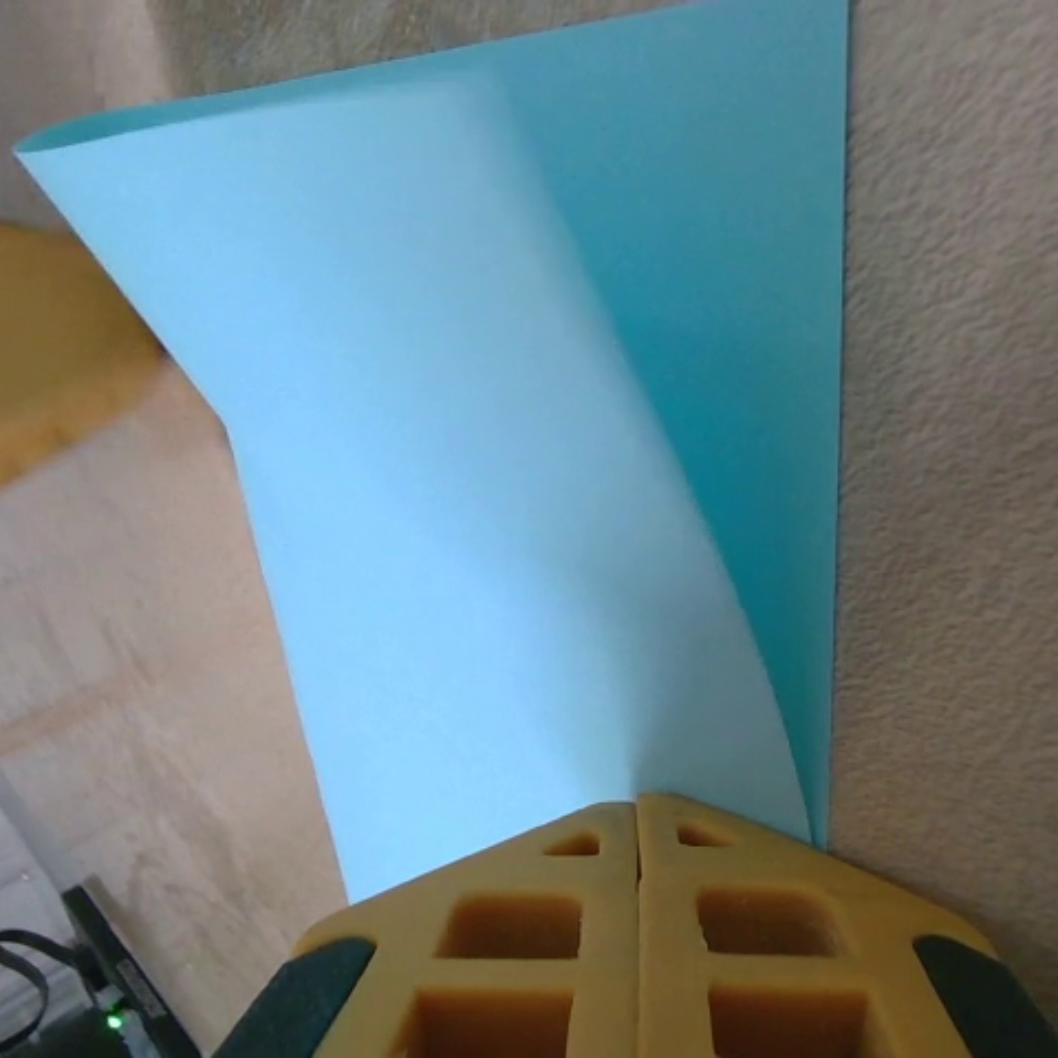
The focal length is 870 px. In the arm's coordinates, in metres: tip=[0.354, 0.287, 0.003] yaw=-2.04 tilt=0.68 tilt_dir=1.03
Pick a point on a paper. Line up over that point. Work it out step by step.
Paper: pixel (406, 265)
Going straight down, the gripper lands at: (649, 836)
Error right in the picture ≈ -0.028 m
Error up in the picture ≈ 0.058 m
Picture right, in the arm's axes = (cos(yaw), sin(yaw)) = (cos(-2.04), sin(-2.04)) = (-0.452, -0.892)
Picture up, in the arm's axes = (-sin(yaw), cos(yaw)) = (0.892, -0.452)
Move = error right · picture right + error up · picture up = -0.028 · (-0.452, -0.892) + 0.058 · (0.892, -0.452) = (0.064, -0.001) m
Target = tip + move = (0.354, 0.287) + (0.064, -0.001) = (0.418, 0.286) m
Length of the move = √(0.064² + (-0.001)²) = 0.064 m
Lined up before moving (within 0.02 m)? 0.064 ≥ 0.02, so no
